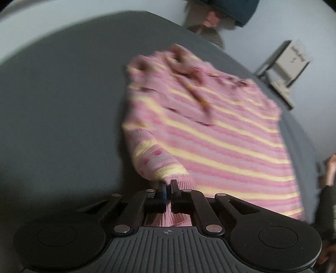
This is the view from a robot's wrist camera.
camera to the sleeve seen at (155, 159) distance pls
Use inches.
About 7 in from the camera.
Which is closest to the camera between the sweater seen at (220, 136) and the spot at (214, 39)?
The sweater seen at (220, 136) is nearer.
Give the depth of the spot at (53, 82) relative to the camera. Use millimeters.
215 mm.
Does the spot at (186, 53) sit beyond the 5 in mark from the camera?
Yes
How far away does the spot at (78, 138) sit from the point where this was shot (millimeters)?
Depth: 195 mm.
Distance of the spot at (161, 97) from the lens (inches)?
Around 10 in.
